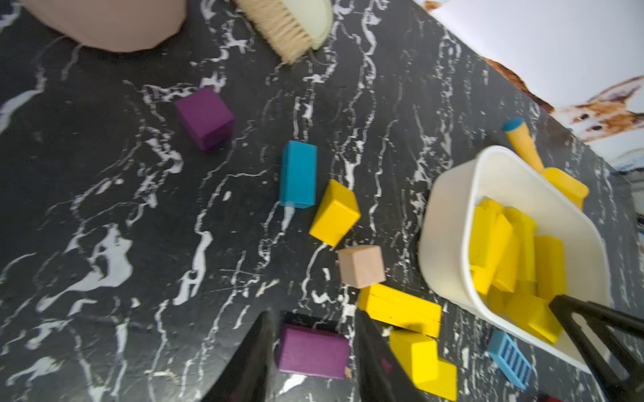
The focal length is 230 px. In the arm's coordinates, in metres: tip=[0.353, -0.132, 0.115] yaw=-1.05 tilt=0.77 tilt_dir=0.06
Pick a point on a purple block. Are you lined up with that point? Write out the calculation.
Purple block: pixel (314, 351)
Going straight down, the gripper lands at: (265, 284)
Error right in the image ≈ 0.037 m
Error up in the image ≈ -0.048 m
Image right, in the arm's axes = (cos(yaw), sin(yaw)) = (cos(-1.05), sin(-1.05)) = (0.498, -0.867)
Image up, in the arm's axes = (-sin(yaw), cos(yaw)) = (0.867, 0.498)
Move = error right × image right + error up × image up = 0.037 × (0.498, -0.867) + (-0.048) × (0.867, 0.498) = (-0.023, -0.056) m
Goal = tip + move = (0.353, -0.132) + (-0.023, -0.056) = (0.330, -0.188) m
Distance to move = √((-0.023)² + (-0.056)²) = 0.061 m
Lined up (within 0.02 m)? 0.061 ≥ 0.02, so no
